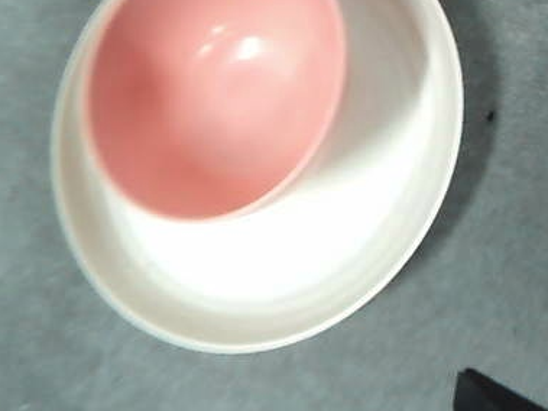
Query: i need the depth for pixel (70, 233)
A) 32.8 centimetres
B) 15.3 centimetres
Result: A) 32.8 centimetres
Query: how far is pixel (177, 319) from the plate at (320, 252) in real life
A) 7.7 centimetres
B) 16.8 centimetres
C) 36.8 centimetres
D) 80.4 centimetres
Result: A) 7.7 centimetres
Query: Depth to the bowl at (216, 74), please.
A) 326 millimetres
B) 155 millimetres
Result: A) 326 millimetres
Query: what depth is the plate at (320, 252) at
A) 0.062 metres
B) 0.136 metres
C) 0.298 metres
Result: C) 0.298 metres
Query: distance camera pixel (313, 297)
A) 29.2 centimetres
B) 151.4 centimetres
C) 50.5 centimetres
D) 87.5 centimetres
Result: A) 29.2 centimetres
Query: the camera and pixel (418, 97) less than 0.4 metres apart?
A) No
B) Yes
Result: B) Yes
